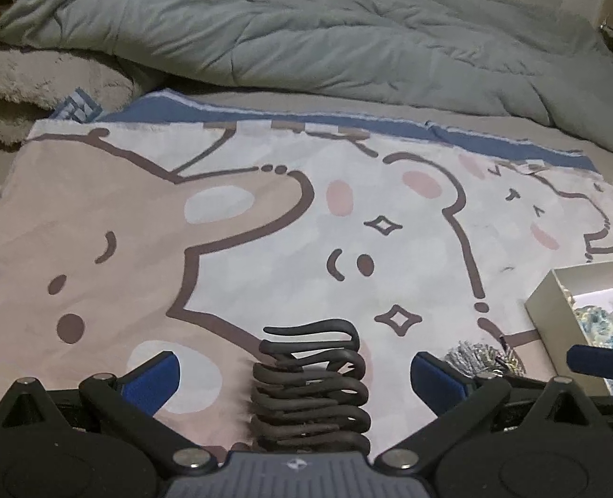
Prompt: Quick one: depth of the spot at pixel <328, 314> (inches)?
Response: Its depth is about 9.9 inches.

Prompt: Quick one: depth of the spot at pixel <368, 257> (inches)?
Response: Roughly 11.6 inches from the viewpoint.

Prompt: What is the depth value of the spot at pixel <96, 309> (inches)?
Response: I'd estimate 9.2 inches.

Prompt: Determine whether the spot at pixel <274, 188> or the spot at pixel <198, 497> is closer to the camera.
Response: Should be the spot at pixel <198, 497>.

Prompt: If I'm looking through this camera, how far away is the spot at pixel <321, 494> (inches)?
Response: 1.9 inches or so.

